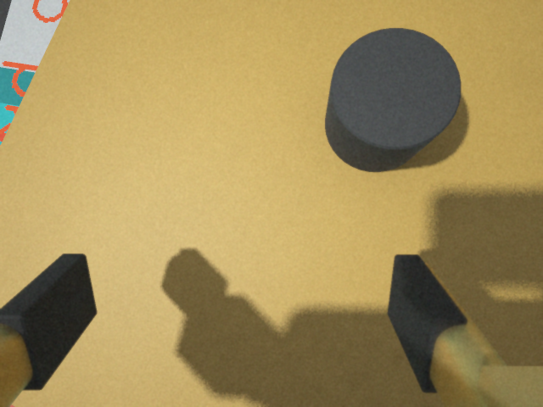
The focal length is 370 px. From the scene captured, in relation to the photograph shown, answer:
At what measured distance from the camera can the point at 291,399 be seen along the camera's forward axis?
134 millimetres

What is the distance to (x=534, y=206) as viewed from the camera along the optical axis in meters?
0.14

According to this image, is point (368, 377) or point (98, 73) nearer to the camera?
point (368, 377)

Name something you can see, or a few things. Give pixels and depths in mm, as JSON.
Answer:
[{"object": "cylinder", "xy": [390, 98], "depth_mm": 110}]

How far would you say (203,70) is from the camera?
153 millimetres

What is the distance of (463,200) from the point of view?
0.452 ft

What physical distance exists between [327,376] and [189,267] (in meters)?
0.06

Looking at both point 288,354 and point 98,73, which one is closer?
point 288,354

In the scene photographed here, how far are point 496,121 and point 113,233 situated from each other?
0.15 m

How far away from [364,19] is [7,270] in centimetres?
17.5

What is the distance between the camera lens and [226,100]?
0.15 metres

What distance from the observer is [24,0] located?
0.17 meters

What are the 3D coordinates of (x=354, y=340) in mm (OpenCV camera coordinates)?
(30, 50, 135)

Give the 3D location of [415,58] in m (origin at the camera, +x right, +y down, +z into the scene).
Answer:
(0.043, -0.043, 0.111)

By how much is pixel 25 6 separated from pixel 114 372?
6.38 inches

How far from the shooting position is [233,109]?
150mm

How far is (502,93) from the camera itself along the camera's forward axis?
0.464 ft
